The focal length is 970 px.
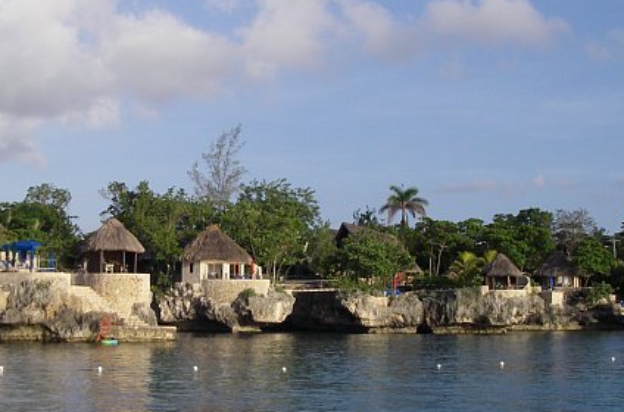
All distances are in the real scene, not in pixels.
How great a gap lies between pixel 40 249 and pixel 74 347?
2078 cm

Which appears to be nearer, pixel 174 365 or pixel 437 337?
pixel 174 365

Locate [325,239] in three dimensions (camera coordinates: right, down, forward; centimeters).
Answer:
(113, 273, 8012)

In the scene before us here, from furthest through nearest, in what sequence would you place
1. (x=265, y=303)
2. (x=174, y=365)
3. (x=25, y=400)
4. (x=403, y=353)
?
(x=265, y=303)
(x=403, y=353)
(x=174, y=365)
(x=25, y=400)

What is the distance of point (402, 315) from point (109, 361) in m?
31.8

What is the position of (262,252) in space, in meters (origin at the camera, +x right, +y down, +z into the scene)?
(-3.61, 3.40, 71.06)

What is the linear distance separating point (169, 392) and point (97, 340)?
21.6 metres

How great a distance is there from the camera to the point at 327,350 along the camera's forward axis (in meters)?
51.2

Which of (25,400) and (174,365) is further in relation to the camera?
(174,365)

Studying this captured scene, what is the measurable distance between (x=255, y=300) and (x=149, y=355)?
1934 cm

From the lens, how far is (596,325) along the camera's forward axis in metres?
76.6

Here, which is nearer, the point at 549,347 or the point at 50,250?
the point at 549,347

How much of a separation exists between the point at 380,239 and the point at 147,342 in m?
28.0

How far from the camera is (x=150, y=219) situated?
6954 cm

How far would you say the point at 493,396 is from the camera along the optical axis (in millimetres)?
32110

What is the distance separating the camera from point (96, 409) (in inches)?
1053

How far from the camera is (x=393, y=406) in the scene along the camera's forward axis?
29014 millimetres

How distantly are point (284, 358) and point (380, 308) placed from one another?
23851 mm

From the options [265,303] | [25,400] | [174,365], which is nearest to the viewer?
[25,400]

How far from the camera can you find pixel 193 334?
6289 centimetres

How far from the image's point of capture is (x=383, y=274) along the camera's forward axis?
230ft

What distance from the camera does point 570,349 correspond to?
177 ft

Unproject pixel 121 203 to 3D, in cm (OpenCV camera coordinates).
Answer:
(-1445, -17, 7299)
